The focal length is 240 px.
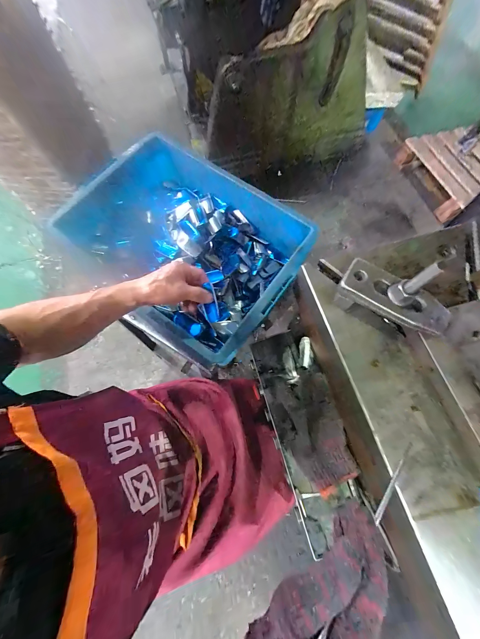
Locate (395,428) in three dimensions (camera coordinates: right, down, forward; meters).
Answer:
(0.221, 0.156, 0.344)

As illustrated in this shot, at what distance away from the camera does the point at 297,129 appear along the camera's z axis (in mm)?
1433

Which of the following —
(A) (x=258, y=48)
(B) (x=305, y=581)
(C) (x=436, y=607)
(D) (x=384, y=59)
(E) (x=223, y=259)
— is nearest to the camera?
(B) (x=305, y=581)

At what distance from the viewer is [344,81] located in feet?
4.065

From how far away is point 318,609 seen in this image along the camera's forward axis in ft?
0.632

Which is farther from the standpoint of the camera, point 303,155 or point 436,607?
point 303,155

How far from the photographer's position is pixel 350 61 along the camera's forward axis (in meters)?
1.149

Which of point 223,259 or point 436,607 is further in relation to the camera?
point 436,607

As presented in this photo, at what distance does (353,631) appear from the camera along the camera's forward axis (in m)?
0.186

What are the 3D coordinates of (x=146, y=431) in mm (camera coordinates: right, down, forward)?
(-147, 176, 380)

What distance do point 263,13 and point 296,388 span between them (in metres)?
1.498

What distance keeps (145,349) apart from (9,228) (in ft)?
3.474

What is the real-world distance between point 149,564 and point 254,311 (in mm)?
376

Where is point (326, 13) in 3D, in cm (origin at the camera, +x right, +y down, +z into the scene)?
(35.2, -124.5, 98.3)

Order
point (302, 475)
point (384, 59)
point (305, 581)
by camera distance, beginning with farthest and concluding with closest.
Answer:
point (384, 59), point (302, 475), point (305, 581)

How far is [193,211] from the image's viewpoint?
59.8 cm

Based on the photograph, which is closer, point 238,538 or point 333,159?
point 238,538

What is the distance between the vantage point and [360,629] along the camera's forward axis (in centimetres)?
18.5

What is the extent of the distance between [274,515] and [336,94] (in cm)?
185.4

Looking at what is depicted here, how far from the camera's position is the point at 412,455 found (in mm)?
329

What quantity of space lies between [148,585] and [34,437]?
23.5cm

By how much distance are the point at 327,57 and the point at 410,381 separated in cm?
152.4

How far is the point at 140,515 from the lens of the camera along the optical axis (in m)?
0.289
